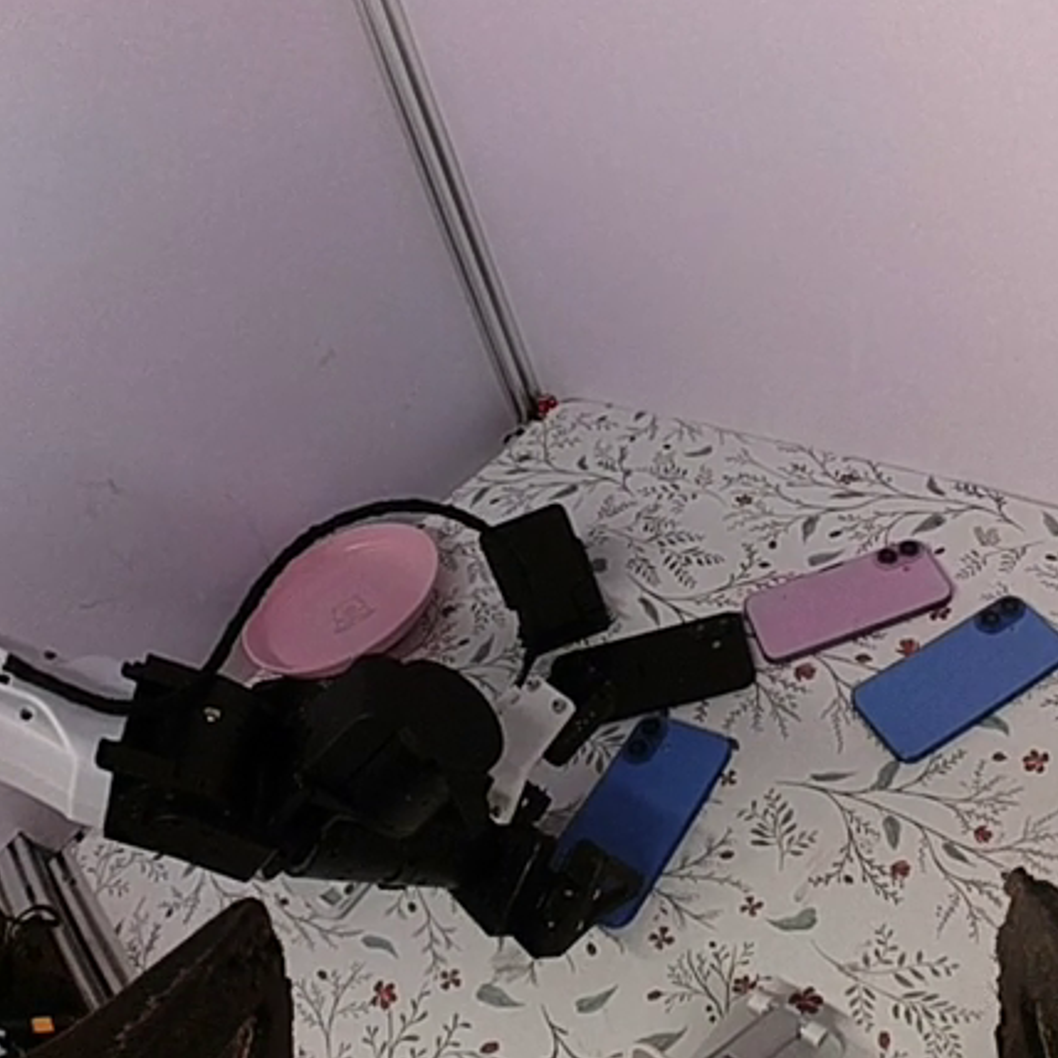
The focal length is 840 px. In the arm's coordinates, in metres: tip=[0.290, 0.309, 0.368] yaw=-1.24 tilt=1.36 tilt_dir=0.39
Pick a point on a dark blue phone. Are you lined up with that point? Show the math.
Dark blue phone: at (641, 809)
Going straight down, the gripper lands: below the image
Error right in the image ≈ -0.091 m
Error up in the image ≈ 0.252 m
Image right, in the arm's axes = (cos(yaw), sin(yaw)) = (cos(-1.24), sin(-1.24)) = (0.325, -0.946)
Image up, in the arm's axes = (-sin(yaw), cos(yaw)) = (0.946, 0.325)
Move = error right · image right + error up · image up = -0.091 · (0.325, -0.946) + 0.252 · (0.946, 0.325) = (0.209, 0.168) m
Target = tip + move = (0.290, 0.309) + (0.209, 0.168) = (0.499, 0.477) m
Distance to move = √(0.209² + 0.168²) = 0.268 m
Lined up (within 0.02 m)? 0.268 ≥ 0.02, so no
